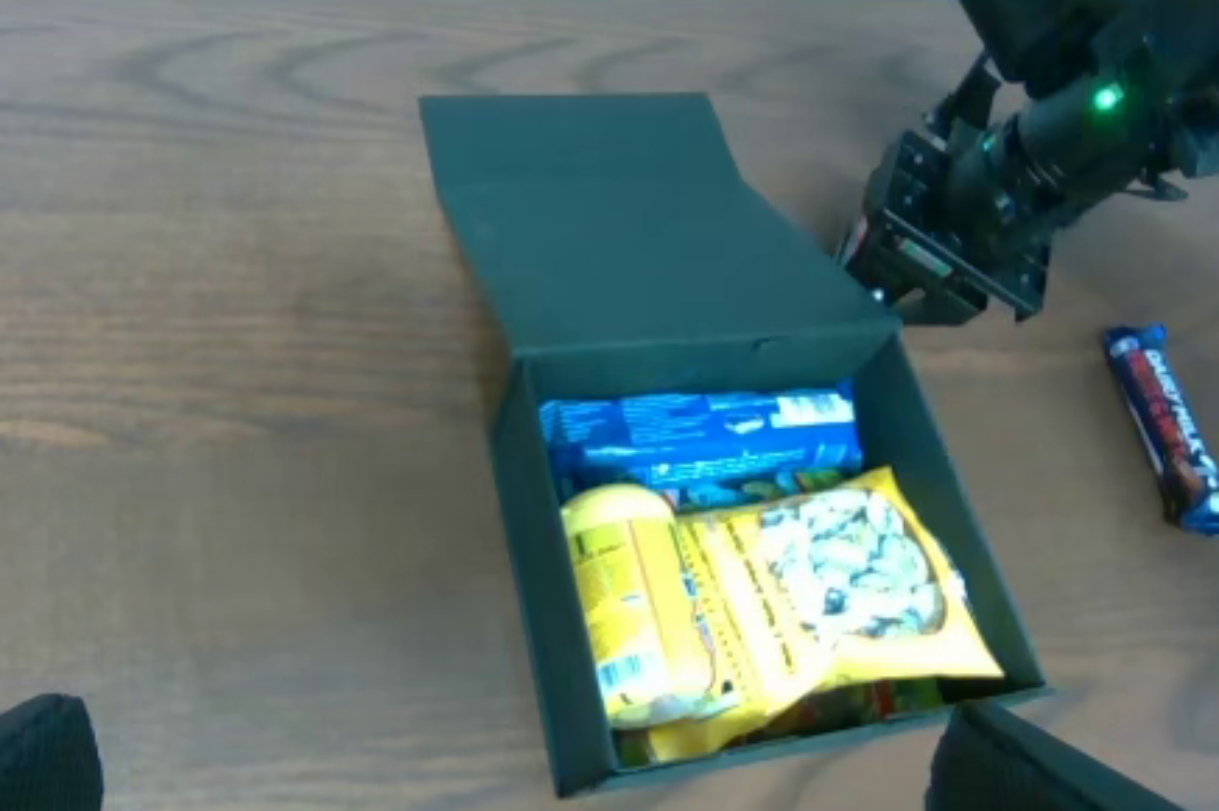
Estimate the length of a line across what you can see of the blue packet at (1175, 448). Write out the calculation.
Physical span ≈ 13.4 cm
Opposite edges: (1127, 329), (1211, 536)
Span in the image = √((1211 − 1127)² + (536 − 329)²) = 223 px
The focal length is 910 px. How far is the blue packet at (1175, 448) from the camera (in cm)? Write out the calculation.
Distance = focal length × physical span / span in the image = 910 × 13.4 / 223 = 54.7 cm
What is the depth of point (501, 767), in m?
0.399
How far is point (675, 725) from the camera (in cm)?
37.5
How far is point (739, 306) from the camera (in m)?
0.442
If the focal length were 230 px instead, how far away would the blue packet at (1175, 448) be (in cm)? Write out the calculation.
Distance = focal length × physical span / span in the image = 230 × 13.4 / 223 = 13.8 cm
